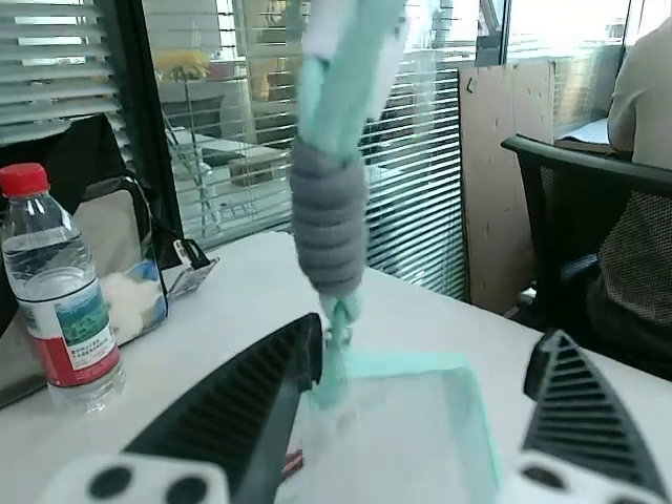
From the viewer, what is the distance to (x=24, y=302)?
0.377 metres

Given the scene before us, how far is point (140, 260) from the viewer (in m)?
0.505

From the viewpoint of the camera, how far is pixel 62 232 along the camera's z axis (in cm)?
37.8

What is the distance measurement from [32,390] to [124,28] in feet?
1.466

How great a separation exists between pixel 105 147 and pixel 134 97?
18.3cm

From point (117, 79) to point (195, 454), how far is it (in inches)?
25.86

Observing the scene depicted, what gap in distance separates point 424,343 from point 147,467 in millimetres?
443

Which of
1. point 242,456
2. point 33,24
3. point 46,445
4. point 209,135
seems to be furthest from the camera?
point 209,135

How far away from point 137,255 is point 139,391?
14.2 cm

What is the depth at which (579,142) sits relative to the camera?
1.423 metres

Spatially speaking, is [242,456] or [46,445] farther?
[46,445]

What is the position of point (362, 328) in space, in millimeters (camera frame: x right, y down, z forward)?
(19, 84, 525)

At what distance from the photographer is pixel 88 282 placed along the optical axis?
1.298 feet

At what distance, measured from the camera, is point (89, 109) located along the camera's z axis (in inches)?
23.92

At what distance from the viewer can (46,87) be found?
56.6cm

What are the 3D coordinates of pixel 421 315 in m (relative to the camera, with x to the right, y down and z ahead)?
(0.087, 0.073, 0.544)

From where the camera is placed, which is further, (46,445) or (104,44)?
(104,44)

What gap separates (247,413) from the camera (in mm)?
93

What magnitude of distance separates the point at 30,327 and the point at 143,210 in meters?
0.162

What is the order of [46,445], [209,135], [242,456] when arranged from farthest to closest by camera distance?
[209,135] > [46,445] > [242,456]

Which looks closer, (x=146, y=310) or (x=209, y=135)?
(x=146, y=310)

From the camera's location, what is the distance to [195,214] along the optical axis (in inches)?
29.46

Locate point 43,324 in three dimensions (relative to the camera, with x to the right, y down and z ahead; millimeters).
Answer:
(-244, 59, 383)
